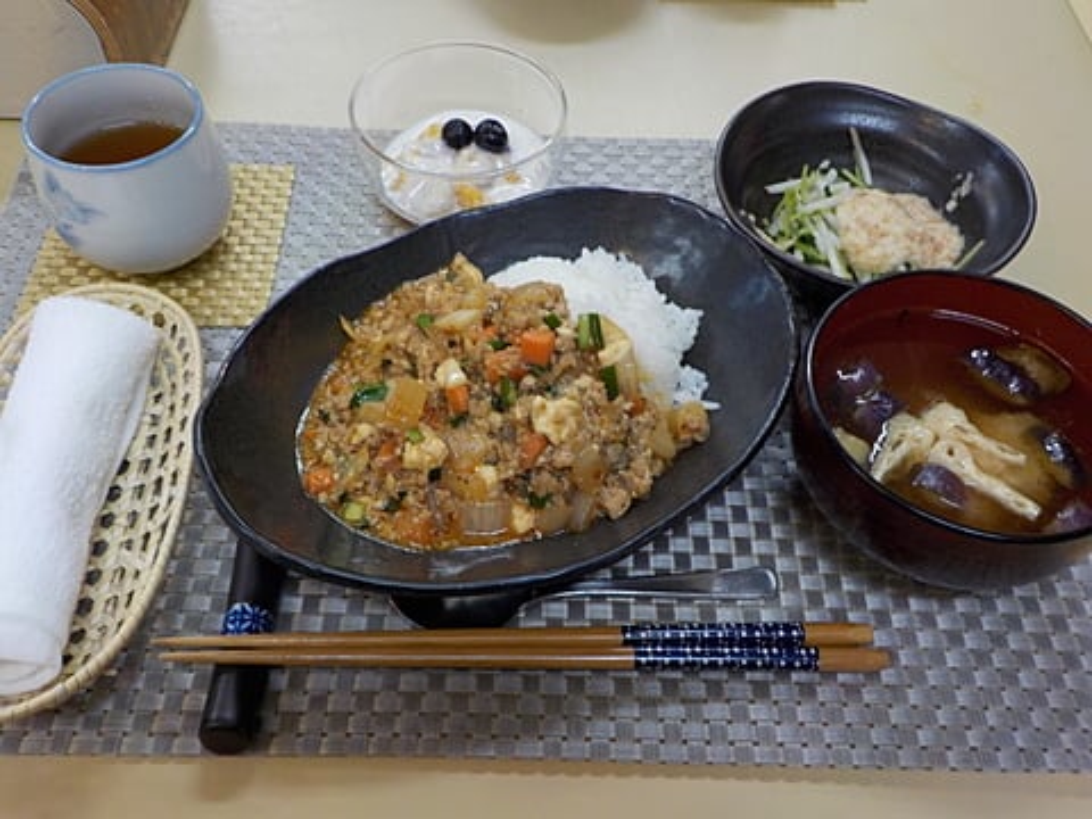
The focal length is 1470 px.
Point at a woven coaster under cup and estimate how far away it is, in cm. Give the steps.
Location: (205, 276)
Opposite edges: (19, 301), (283, 233)
Size in the image = sqrt((283 - 19)^2 + (301 - 233)^2) = 273 px
True size: about 10.9 cm
Depth = focal length * true size / size in the image = 1470 * 10.9 / 273 = 58.7 cm
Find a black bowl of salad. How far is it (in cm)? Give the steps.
Location: (867, 187)
Opposite edges: (715, 167), (1033, 212)
Size in the image = sqrt((1033 - 715)^2 + (212 - 167)^2) = 321 px
True size: about 13.0 cm
Depth = focal length * true size / size in the image = 1470 * 13.0 / 321 = 59.5 cm
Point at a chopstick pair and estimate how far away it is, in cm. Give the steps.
Location: (551, 649)
Opposite edges: (155, 642), (886, 656)
Size in the image = sqrt((886 - 155)^2 + (656 - 642)^2) = 731 px
True size: about 23.1 cm
Depth = focal length * true size / size in the image = 1470 * 23.1 / 731 = 46.5 cm
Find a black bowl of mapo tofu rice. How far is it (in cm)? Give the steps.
Location: (501, 399)
Opposite edges: (210, 485), (788, 308)
Size in the image = sqrt((788 - 210)^2 + (485 - 308)^2) = 604 px
True size: about 21.1 cm
Depth = focal length * true size / size in the image = 1470 * 21.1 / 604 = 51.4 cm
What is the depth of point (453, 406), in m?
0.508
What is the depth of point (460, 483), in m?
0.497
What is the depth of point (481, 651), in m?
0.460
